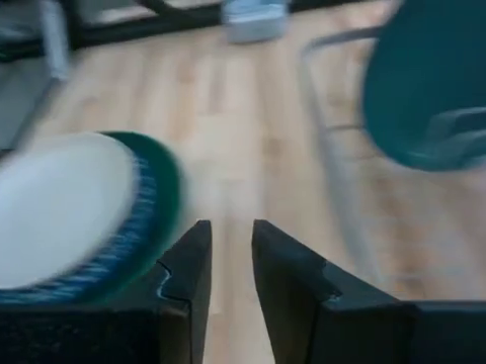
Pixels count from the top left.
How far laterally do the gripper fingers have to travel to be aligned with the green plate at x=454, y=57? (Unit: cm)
18.7 to the right
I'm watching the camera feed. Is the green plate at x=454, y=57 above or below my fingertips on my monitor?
above
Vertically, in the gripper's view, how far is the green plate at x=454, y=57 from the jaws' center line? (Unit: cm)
5.6 up
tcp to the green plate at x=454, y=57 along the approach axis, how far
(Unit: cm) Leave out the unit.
19.1
